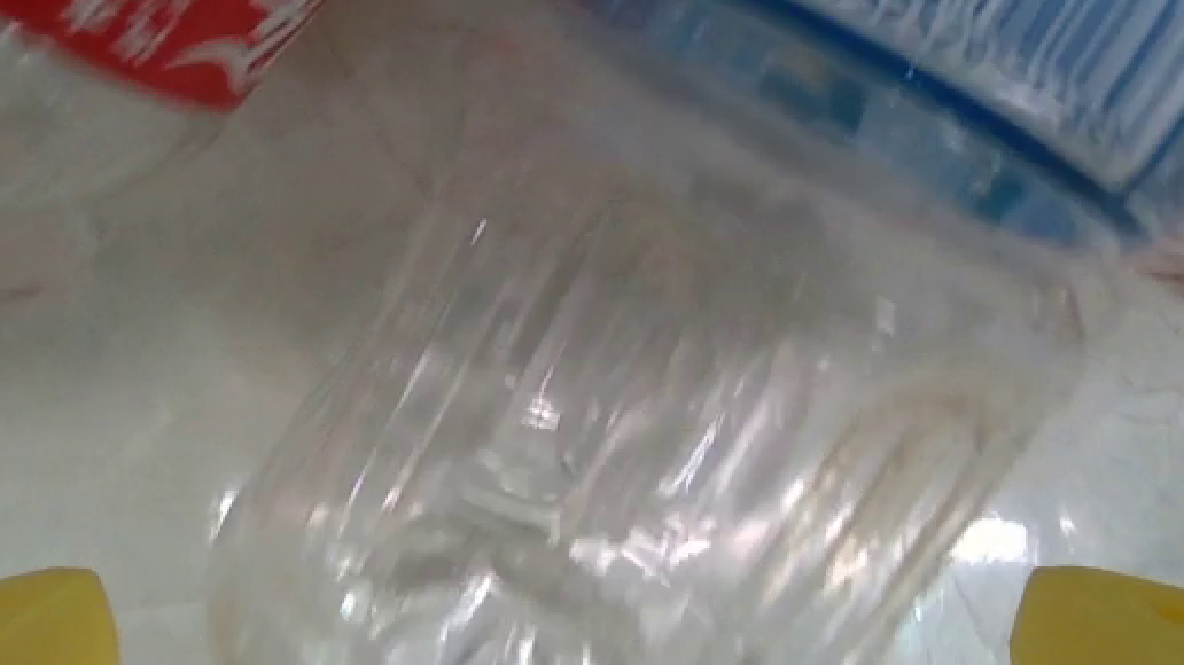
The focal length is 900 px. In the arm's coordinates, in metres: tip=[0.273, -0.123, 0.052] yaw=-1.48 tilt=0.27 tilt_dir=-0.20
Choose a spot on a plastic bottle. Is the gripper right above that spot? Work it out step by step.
Plastic bottle: at (730, 329)
Going straight down, the gripper lands at: (541, 481)
Gap right in the image ≈ 0.026 m
Gap up in the image ≈ 0.021 m
Image right, in the arm's axes = (cos(yaw), sin(yaw)) = (cos(-1.48), sin(-1.48)) = (0.091, -0.996)
Image up, in the arm's axes = (-sin(yaw), cos(yaw)) = (0.996, 0.091)
Move = gap right · image right + gap up · image up = 0.026 · (0.091, -0.996) + 0.021 · (0.996, 0.091) = (0.023, -0.024) m
Target = tip + move = (0.273, -0.123) + (0.023, -0.024) = (0.296, -0.147) m
Length of the move = √(0.023² + (-0.024)²) = 0.033 m
Lined up (within 0.02 m)? 0.033 ≥ 0.02, so no
